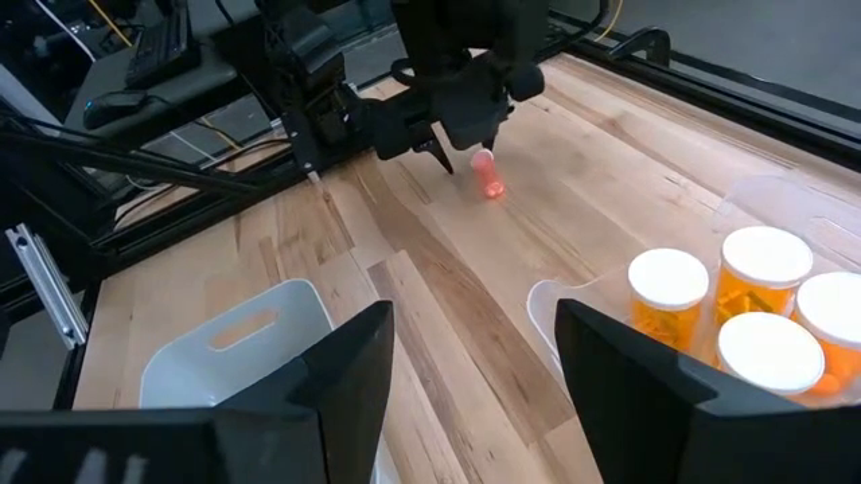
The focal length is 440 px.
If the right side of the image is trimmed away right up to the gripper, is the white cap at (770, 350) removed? yes
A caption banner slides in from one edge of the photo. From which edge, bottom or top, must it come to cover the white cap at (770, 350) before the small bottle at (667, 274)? bottom
